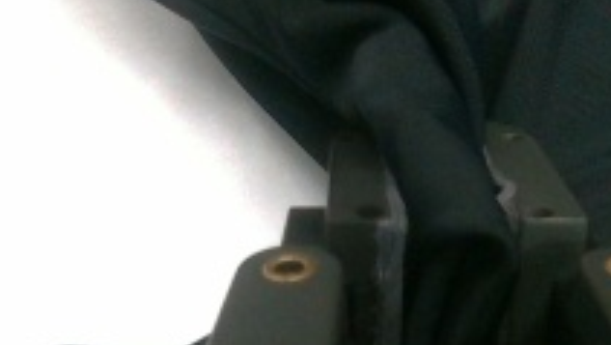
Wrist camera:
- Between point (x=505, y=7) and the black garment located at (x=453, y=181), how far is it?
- 6.5 centimetres
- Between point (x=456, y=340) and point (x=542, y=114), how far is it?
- 7.3 centimetres
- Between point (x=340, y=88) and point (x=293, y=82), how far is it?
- 2.0 centimetres
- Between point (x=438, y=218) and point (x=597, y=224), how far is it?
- 6.9 centimetres
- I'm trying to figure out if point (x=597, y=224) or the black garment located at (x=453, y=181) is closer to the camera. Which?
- the black garment located at (x=453, y=181)
